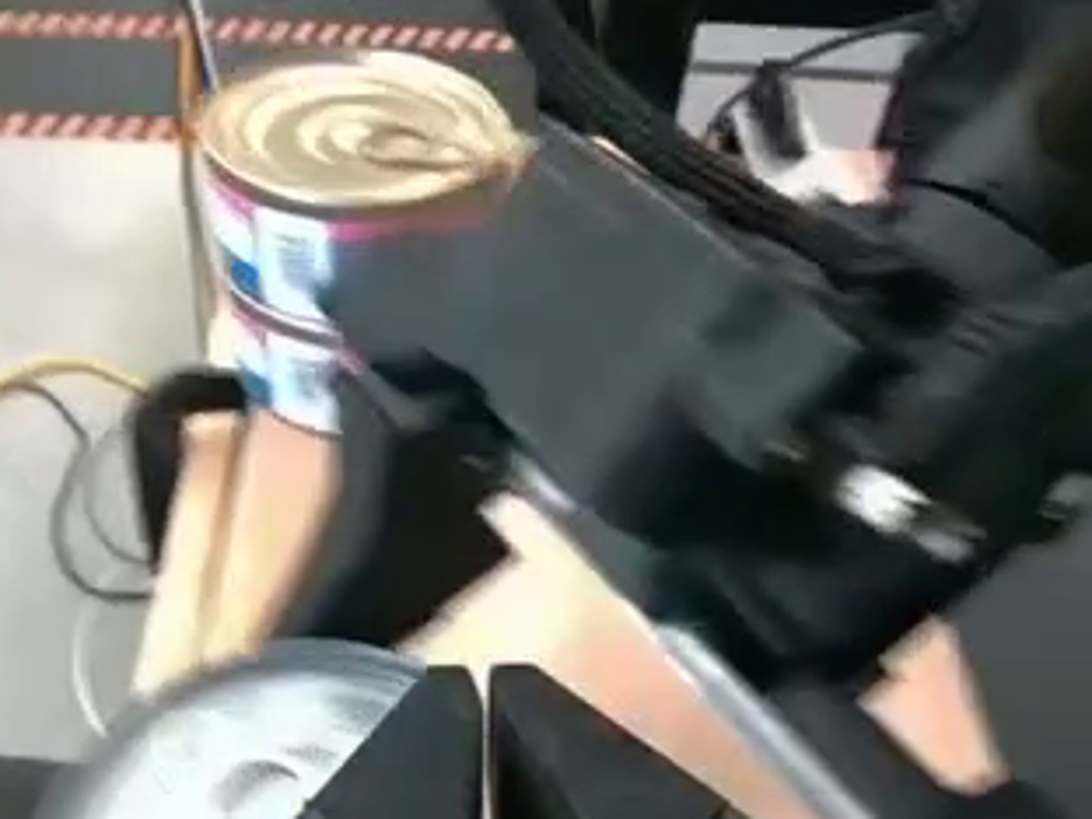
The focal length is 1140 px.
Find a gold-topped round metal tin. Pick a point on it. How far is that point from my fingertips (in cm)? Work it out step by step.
Where the fingertips would meet: pixel (485, 709), depth ~ 11.0 cm
Gold-topped round metal tin: pixel (351, 131), depth ~ 31.4 cm
Forward = object depth - fingertip depth = 31.4 - 11.0 = 20.4 cm
Right of the fingertips ~ -1.8 cm
Down from the fingertips ~ -12.4 cm
Straight-line distance = sqrt(forward**2 + right**2 + down**2) = sqrt(20.4**2 + (-1.8)**2 + (-12.4)**2) = 23.9 cm
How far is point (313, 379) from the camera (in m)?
0.330
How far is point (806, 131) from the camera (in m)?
0.764
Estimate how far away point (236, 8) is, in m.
2.818
